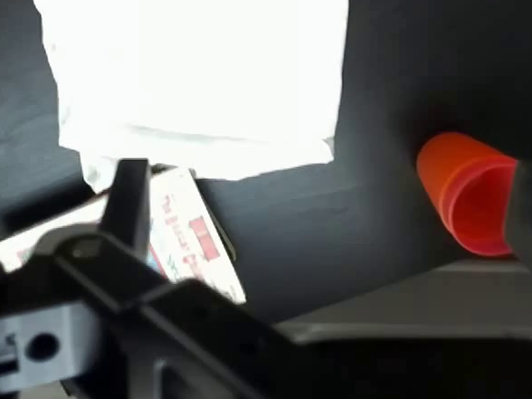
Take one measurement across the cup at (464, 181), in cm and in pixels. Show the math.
True span ≈ 9.3 cm
Opposite edges: (460, 245), (468, 136)
Span in the image = √((468 - 460)² + (245 - 136)²) = 109 px
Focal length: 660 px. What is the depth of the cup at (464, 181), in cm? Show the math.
Depth = focal length · true span / span in the image = 660 · 9.3 / 109 = 56.3 cm
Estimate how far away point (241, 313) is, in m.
0.092
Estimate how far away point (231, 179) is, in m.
0.600
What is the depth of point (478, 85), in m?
0.580
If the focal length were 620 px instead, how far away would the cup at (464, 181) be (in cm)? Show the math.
Depth = focal length · true span / span in the image = 620 · 9.3 / 109 = 52.9 cm
